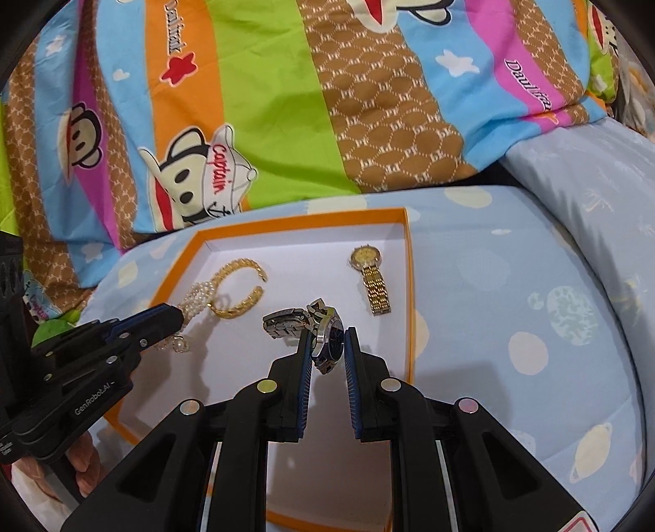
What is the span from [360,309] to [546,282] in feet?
0.47

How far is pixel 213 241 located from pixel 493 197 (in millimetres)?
291

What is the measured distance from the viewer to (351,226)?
0.20m

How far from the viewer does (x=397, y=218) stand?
18.5 cm

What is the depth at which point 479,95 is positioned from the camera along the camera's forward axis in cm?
22.9

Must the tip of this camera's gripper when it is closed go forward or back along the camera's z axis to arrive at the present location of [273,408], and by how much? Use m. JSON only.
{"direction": "back", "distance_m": 0.061}

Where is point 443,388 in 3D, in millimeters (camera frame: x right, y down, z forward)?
(62, 61, 118)

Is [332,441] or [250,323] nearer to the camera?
[332,441]

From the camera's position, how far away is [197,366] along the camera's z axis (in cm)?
16.4

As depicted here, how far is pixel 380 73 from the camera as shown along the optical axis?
9.81 inches

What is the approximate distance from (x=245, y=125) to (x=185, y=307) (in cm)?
26.6

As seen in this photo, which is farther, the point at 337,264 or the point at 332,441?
the point at 337,264

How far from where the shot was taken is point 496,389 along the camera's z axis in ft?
0.35

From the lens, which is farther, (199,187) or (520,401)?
(199,187)

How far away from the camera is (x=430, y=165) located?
0.24 metres

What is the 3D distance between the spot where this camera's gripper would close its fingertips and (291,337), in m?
0.03

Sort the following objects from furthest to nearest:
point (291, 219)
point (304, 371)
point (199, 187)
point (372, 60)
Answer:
point (199, 187)
point (372, 60)
point (291, 219)
point (304, 371)

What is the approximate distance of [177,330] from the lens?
14.9 centimetres

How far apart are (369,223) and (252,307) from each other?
0.11 metres

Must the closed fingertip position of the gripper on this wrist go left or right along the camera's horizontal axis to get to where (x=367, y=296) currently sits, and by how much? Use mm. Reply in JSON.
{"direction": "right", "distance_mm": 25}

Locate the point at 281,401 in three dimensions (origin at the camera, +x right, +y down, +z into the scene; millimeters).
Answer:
(-15, 39, 71)

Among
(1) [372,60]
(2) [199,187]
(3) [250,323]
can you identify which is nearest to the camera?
(3) [250,323]

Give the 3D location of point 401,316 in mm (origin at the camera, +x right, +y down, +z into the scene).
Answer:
(45, 26, 153)

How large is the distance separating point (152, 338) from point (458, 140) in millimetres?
323

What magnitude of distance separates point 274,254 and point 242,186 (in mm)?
165

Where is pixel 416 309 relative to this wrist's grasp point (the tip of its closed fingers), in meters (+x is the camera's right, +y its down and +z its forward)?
(0.055, -0.014, 0.025)

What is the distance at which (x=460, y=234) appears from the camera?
0.19 metres
